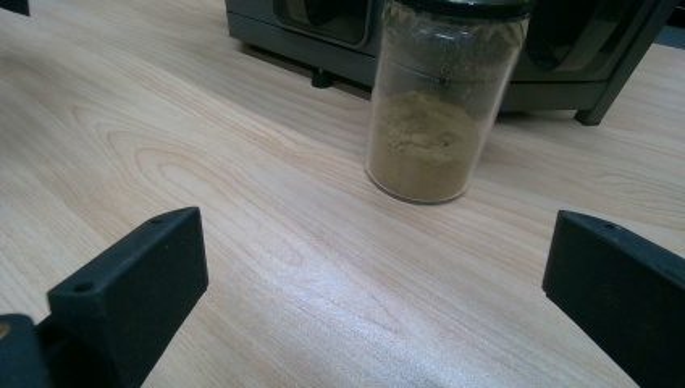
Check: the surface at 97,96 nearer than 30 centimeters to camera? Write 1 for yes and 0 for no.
1
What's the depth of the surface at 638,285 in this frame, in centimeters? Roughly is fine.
About 6 centimeters.
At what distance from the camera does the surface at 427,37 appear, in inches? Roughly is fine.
5 inches from the camera.
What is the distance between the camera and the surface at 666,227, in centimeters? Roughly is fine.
About 15 centimeters.
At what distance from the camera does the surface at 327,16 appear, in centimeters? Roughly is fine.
The camera is 20 centimeters from the surface at 327,16.
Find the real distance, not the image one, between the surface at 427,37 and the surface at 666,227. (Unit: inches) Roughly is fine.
That's roughly 5 inches.
